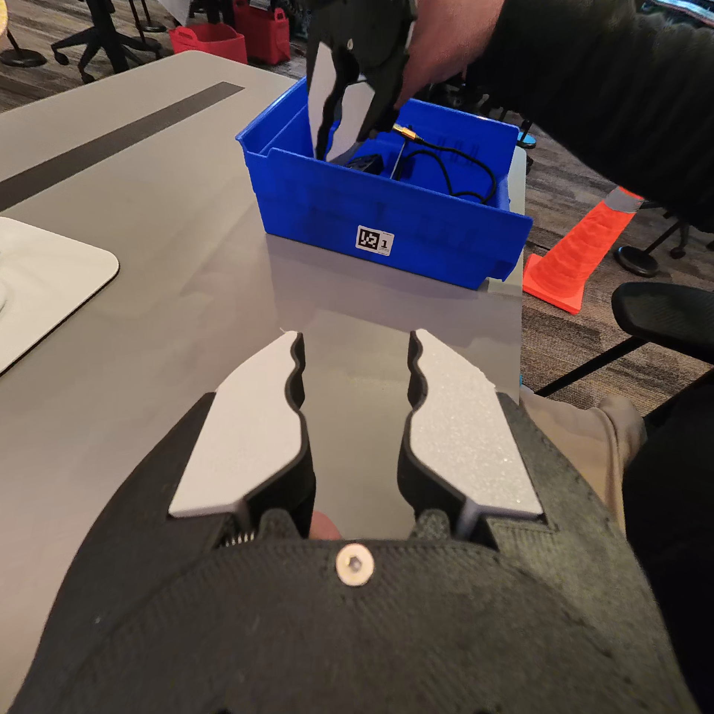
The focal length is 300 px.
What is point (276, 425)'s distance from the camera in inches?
3.12

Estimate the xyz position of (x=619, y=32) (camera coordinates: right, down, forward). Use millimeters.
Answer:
(209, -258, 238)

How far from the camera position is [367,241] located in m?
0.332

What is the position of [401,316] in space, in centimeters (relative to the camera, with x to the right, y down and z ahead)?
(4.8, -4.3, 32.0)

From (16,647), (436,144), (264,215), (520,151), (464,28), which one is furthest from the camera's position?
(520,151)

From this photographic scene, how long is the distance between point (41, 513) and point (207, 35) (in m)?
3.176

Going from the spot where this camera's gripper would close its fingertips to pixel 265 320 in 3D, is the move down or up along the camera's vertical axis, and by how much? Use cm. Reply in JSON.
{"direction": "up", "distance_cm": 2.5}

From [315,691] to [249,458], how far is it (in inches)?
1.69

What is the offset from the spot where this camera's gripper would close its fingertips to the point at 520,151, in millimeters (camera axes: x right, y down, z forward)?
(334, -408, 468)

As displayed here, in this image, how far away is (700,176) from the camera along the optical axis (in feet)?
0.883

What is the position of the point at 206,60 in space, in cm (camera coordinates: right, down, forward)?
(-31.9, -62.8, 63.5)

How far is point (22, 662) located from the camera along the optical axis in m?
0.155

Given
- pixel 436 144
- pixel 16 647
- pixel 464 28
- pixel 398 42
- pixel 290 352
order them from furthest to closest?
pixel 436 144 > pixel 464 28 > pixel 398 42 > pixel 16 647 > pixel 290 352

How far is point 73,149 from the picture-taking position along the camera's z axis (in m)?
0.399

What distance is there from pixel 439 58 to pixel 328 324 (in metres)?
0.248

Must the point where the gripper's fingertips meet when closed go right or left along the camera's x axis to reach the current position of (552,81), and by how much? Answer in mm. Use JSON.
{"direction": "right", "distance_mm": 172}

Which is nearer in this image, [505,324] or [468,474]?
[468,474]

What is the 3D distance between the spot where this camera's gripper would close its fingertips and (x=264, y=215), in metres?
0.264

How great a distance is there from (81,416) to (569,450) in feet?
1.377

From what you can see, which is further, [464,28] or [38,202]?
[38,202]

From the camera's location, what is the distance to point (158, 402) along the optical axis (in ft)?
0.774

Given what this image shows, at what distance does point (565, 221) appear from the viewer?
6.216ft

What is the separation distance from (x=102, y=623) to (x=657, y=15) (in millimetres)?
467

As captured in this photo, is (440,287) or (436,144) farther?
(436,144)

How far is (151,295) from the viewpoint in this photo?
0.291 metres

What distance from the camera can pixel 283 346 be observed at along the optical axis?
11.3 centimetres

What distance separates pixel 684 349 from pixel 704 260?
2.513m
